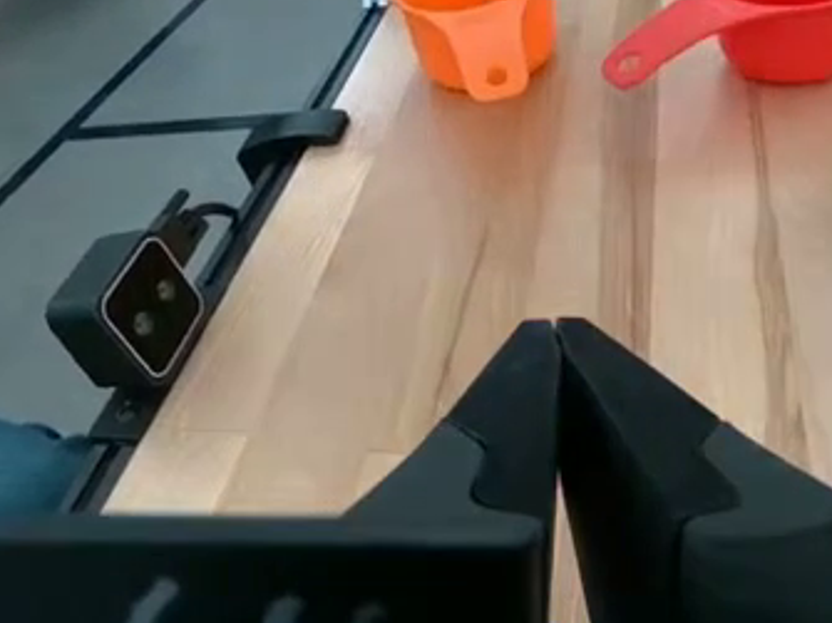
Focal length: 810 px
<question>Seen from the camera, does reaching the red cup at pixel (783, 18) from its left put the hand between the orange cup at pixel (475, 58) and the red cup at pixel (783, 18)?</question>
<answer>yes</answer>
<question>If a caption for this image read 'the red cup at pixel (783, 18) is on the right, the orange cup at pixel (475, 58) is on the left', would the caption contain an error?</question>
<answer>no</answer>
